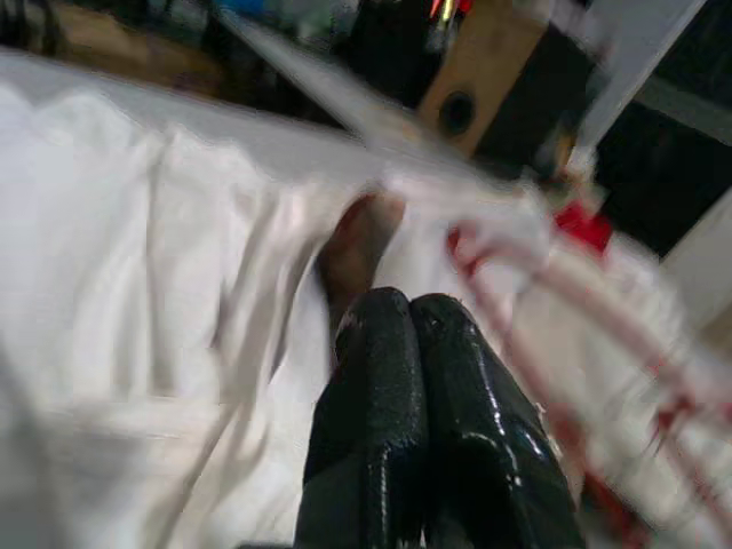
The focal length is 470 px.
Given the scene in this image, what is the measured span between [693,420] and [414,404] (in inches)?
15.37

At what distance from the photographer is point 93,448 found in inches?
7.37

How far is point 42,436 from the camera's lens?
185 mm

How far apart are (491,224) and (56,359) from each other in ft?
0.828

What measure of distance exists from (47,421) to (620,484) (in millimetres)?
305

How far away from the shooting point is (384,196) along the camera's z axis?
0.275m

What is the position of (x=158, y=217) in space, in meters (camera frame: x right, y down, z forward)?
(-0.145, -0.040, 0.320)

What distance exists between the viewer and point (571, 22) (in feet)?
3.329

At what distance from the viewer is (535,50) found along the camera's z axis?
3.141 feet

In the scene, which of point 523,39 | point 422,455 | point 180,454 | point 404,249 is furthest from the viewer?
point 523,39

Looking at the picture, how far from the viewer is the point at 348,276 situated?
285 millimetres

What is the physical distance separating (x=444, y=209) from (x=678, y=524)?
25.4 cm

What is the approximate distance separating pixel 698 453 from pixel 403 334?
375mm

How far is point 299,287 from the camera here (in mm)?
288

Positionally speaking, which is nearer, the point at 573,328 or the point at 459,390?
the point at 459,390

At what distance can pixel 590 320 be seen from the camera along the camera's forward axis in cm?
34.0

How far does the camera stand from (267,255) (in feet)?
0.990

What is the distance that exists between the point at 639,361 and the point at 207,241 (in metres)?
0.322

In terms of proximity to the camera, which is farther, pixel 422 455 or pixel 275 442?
pixel 275 442

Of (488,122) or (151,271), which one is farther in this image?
(488,122)

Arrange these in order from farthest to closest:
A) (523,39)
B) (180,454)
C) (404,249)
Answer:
1. (523,39)
2. (404,249)
3. (180,454)

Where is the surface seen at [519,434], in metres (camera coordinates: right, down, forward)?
(0.019, 0.020, 0.061)

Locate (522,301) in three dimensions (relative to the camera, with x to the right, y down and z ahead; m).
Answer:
(0.106, 0.018, 0.326)
